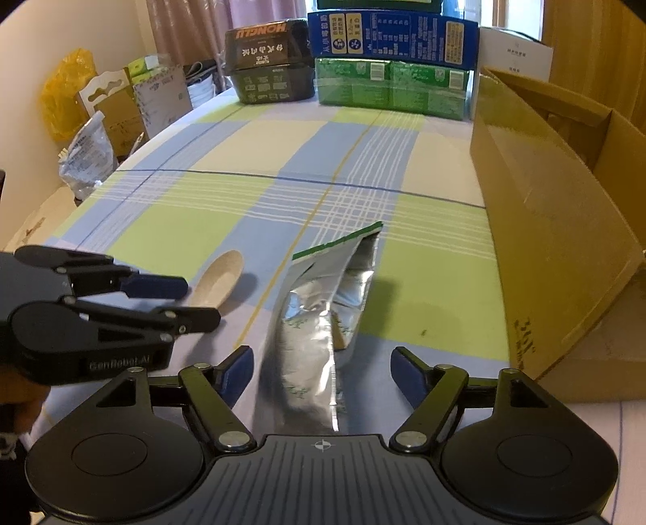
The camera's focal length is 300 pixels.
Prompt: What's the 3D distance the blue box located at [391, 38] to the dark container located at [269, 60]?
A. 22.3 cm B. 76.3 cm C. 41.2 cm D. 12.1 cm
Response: A.

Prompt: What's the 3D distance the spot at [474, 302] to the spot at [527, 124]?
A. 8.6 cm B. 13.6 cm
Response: B.

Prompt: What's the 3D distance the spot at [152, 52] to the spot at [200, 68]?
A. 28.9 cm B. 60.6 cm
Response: B.

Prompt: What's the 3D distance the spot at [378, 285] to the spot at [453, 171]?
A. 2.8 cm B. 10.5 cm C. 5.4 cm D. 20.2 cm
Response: D.

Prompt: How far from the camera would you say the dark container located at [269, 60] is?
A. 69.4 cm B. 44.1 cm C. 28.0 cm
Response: B.

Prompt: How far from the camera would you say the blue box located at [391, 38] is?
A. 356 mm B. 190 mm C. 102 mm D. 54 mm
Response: A.

